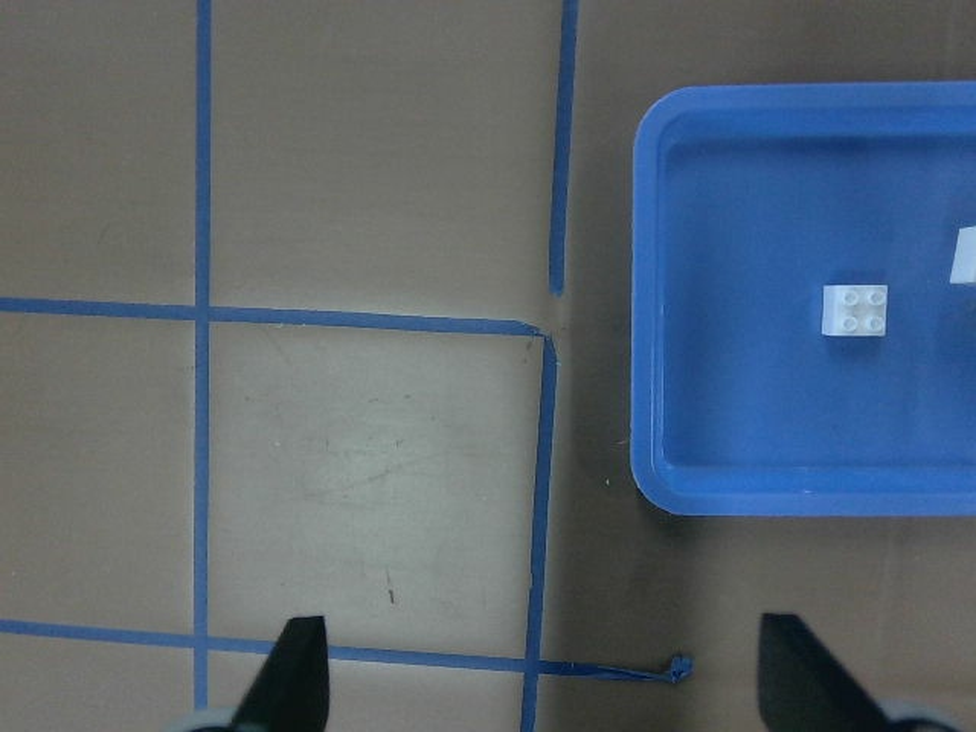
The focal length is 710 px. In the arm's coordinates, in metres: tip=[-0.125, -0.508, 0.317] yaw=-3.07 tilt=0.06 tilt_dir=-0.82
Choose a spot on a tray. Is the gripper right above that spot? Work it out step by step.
Tray: pixel (793, 429)
Spot straight below the gripper: (533, 422)
Offset right in the image ≈ 0.175 m
Offset up in the image ≈ -0.007 m
Image right, in the arm's axes = (cos(yaw), sin(yaw)) = (cos(-3.07), sin(-3.07)) = (-0.997, -0.072)
Image up, in the arm's axes = (-sin(yaw), cos(yaw)) = (0.072, -0.997)
Move = offset right × image right + offset up × image up = 0.175 × (-0.997, -0.072) + (-0.007) × (0.072, -0.997) = (-0.175, -0.006) m
Target = tip + move = (-0.125, -0.508) + (-0.175, -0.006) = (-0.300, -0.514) m
Length of the move = √((-0.175)² + (-0.006)²) = 0.175 m
Lined up (within 0.02 m)? 0.175 ≥ 0.02, so no
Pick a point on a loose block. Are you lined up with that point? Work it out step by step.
Loose block: pixel (854, 310)
Spot straight below the gripper: (533, 422)
Offset right in the image ≈ 0.203 m
Offset up in the image ≈ 0.073 m
Image right, in the arm's axes = (cos(yaw), sin(yaw)) = (cos(-3.07), sin(-3.07)) = (-0.997, -0.072)
Image up, in the arm's axes = (-sin(yaw), cos(yaw)) = (0.072, -0.997)
Move = offset right × image right + offset up × image up = 0.203 × (-0.997, -0.072) + 0.073 × (0.072, -0.997) = (-0.197, -0.087) m
Target = tip + move = (-0.125, -0.508) + (-0.197, -0.087) = (-0.322, -0.595) m
Length of the move = √((-0.197)² + (-0.087)²) = 0.215 m
Lined up (within 0.02 m)? 0.215 ≥ 0.02, so no
